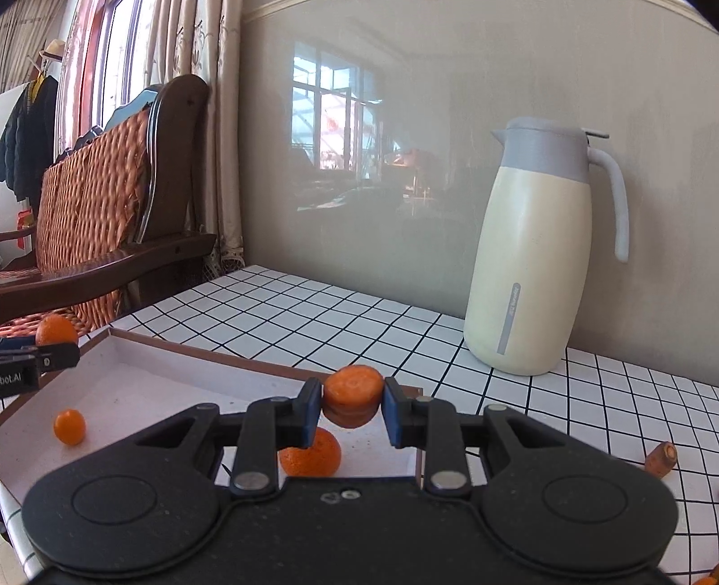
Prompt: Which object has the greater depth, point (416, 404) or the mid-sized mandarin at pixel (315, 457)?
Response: mid-sized mandarin at pixel (315, 457)

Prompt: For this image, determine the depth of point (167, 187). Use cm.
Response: 54.0

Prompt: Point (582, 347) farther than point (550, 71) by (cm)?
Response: 9.9

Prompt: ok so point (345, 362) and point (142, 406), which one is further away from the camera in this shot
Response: point (345, 362)

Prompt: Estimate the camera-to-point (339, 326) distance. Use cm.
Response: 42.7

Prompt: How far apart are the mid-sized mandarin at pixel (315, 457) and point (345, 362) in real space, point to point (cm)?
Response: 16.2

